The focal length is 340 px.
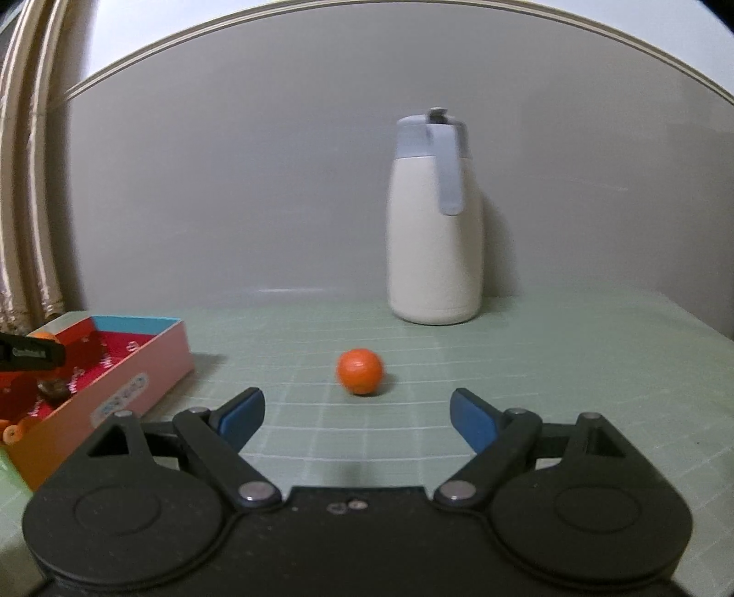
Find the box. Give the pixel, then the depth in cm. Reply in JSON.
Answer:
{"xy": [137, 381], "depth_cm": 25.8}

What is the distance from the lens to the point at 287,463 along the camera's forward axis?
0.22 metres

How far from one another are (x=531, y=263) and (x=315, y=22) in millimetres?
578

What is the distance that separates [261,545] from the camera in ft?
0.14

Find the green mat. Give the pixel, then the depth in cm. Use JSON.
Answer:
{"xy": [573, 367], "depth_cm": 30.8}

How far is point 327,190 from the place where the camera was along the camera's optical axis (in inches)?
21.11

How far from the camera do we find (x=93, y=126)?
51.7cm

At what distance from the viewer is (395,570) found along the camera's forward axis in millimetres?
39

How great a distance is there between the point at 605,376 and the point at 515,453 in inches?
12.13

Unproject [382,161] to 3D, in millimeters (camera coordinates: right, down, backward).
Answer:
(38, -243, -513)

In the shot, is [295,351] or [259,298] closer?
[295,351]

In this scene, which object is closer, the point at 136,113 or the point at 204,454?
the point at 204,454

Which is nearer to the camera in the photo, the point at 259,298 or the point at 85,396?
the point at 85,396

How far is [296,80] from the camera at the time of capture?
18.87 inches

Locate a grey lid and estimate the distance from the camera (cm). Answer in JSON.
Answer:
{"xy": [413, 141], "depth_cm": 38.6}

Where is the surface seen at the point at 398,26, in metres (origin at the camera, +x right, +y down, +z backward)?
(0.068, -0.491, -0.431)

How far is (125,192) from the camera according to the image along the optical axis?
563mm

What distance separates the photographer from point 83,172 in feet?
1.81

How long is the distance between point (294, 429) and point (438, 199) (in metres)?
0.27

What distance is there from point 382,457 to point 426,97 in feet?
1.72
